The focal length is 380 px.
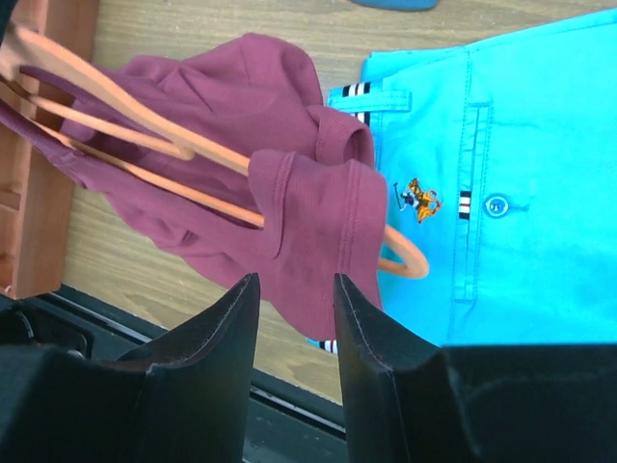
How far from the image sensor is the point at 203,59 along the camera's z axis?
12.51 inches

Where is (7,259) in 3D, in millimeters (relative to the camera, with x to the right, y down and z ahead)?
(-353, 31, 434)

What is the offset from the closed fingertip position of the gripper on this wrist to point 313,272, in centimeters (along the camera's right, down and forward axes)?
(0.8, 0.3, 6.7)

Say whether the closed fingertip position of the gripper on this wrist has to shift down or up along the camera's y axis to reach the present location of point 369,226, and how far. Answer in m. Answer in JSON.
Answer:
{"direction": "up", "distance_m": 0.023}

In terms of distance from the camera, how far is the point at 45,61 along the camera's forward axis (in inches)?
6.78

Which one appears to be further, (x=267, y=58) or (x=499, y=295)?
(x=267, y=58)

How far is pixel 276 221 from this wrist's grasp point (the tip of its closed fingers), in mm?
52

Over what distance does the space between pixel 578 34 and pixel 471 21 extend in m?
0.072

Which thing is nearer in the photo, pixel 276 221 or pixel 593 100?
pixel 276 221

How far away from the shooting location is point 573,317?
238 mm

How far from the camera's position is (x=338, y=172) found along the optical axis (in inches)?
7.22

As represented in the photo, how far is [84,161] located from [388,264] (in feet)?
0.799

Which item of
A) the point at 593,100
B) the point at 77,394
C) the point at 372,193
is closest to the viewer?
the point at 77,394

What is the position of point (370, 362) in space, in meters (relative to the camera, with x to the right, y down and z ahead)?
(0.010, 0.022, 0.066)

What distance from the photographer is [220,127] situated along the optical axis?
0.266 m

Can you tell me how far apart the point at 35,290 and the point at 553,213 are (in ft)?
1.560

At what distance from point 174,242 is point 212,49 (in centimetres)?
17.0

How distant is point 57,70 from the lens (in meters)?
0.176

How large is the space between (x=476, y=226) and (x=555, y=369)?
0.787 feet

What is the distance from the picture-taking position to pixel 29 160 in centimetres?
35.0

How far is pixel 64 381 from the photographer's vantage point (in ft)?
0.126

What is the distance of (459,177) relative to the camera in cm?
25.4

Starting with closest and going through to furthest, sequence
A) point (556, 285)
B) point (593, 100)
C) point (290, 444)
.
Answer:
point (593, 100)
point (556, 285)
point (290, 444)

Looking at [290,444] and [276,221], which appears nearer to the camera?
[276,221]

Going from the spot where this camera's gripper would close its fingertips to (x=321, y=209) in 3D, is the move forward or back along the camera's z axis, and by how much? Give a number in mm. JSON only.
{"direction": "forward", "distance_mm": 33}

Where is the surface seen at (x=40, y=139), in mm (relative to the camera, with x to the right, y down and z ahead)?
(-192, -67, 265)

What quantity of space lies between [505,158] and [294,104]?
14.4cm
